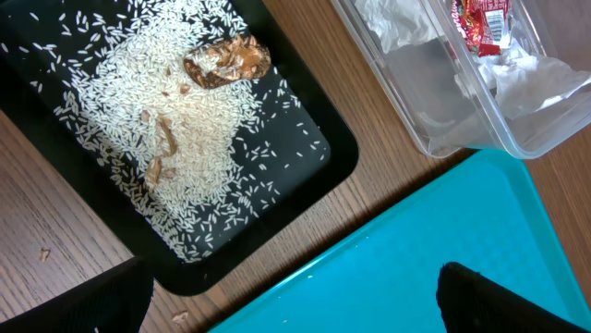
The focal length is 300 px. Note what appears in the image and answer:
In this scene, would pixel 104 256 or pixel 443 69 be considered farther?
pixel 104 256

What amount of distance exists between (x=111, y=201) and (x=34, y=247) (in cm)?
7.7

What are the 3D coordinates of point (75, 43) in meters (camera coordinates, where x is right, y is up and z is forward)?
(-0.171, 0.096, 0.228)

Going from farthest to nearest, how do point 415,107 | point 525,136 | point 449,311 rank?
point 415,107 > point 525,136 > point 449,311

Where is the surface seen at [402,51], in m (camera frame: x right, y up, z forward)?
(0.091, 0.101, 0.258)

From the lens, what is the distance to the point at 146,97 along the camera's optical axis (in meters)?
0.241

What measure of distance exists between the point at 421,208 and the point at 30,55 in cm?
35.9

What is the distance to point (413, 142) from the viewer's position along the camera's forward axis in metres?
0.299

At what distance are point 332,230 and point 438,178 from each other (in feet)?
0.383

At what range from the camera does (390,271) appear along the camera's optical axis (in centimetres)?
30.0

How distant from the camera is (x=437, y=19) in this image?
19.7cm

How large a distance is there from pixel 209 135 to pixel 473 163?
0.872 ft

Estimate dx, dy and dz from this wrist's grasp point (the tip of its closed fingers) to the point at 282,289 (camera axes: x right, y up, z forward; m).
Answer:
(-0.013, -0.078, 0.179)

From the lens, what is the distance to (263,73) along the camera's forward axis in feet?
0.825

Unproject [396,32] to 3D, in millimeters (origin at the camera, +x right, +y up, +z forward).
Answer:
(84, 114, 253)

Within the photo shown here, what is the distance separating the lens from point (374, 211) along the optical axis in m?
0.294

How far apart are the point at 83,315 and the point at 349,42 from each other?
27.8 cm

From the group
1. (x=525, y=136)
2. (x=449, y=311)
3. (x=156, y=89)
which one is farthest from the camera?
(x=156, y=89)

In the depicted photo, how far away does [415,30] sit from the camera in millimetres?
238

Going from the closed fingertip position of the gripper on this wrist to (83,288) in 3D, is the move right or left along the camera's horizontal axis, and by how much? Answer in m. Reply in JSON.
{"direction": "left", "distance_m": 0.049}

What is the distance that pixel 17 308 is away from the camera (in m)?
0.238

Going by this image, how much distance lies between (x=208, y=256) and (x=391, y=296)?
0.186m

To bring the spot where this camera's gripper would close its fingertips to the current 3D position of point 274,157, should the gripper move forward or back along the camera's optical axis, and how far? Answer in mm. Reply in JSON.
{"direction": "forward", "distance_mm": 173}

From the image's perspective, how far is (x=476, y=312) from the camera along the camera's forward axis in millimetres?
76

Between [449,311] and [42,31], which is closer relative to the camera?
[449,311]

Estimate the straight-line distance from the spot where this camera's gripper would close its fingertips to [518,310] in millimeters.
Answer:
58

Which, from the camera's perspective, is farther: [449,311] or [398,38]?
[398,38]
